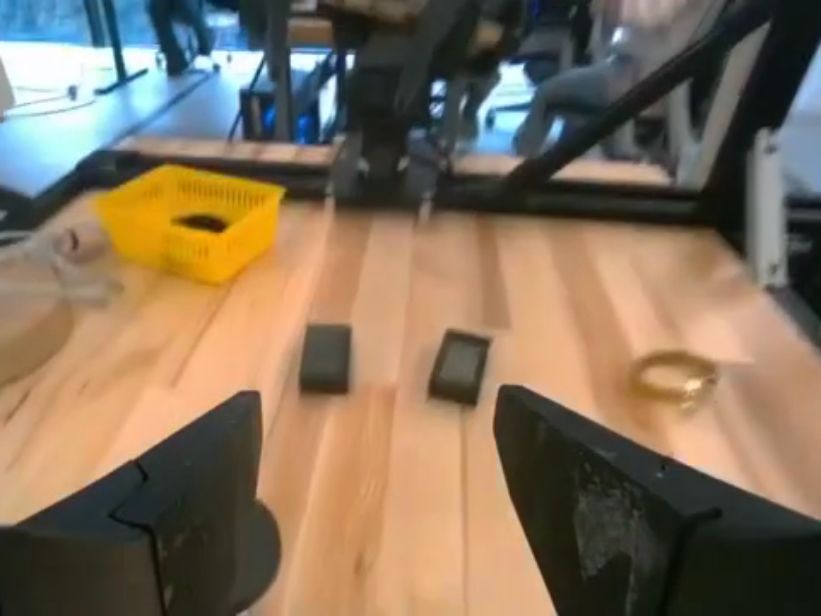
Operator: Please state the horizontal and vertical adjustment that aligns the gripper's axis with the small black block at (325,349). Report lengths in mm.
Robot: left 18 millimeters and down 108 millimeters
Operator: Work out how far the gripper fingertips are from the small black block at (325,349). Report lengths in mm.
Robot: approx 297 millimeters
